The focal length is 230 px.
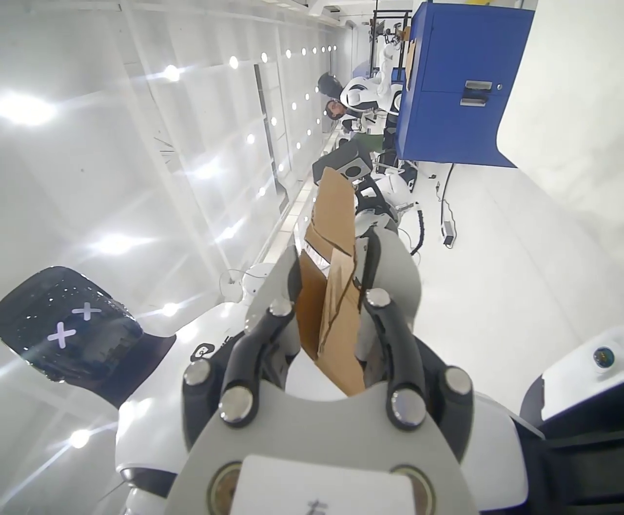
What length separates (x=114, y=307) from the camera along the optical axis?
1.259 feet

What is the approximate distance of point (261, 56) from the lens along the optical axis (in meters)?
5.056

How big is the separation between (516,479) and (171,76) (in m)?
5.028

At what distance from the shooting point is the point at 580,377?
56.0 cm

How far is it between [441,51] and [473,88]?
20.1 cm

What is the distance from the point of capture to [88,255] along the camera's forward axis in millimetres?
2622

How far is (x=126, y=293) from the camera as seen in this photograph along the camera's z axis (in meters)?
3.014

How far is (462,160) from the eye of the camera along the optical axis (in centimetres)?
113.4

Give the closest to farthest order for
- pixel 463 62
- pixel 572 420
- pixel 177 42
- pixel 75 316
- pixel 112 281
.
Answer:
pixel 75 316
pixel 572 420
pixel 463 62
pixel 112 281
pixel 177 42

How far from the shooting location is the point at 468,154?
3.651 feet

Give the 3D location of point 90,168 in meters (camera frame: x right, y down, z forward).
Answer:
(-2.849, -0.967, 2.586)

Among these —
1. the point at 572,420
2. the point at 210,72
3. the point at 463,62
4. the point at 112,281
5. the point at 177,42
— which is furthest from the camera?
the point at 210,72

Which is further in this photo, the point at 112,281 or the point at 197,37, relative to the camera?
the point at 197,37

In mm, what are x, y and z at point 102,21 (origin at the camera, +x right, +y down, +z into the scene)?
(-2796, -2823, 2451)

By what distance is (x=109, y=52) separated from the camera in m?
2.597

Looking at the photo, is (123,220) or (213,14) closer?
(123,220)

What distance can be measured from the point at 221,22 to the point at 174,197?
3439mm

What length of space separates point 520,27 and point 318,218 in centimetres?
127.0

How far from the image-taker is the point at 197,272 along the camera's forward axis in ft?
13.141

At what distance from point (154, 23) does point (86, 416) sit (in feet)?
17.261

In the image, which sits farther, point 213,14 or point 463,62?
point 213,14

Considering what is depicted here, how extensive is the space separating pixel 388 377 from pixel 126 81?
4452 millimetres

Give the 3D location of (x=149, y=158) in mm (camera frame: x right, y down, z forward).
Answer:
(-2515, -1278, 3185)
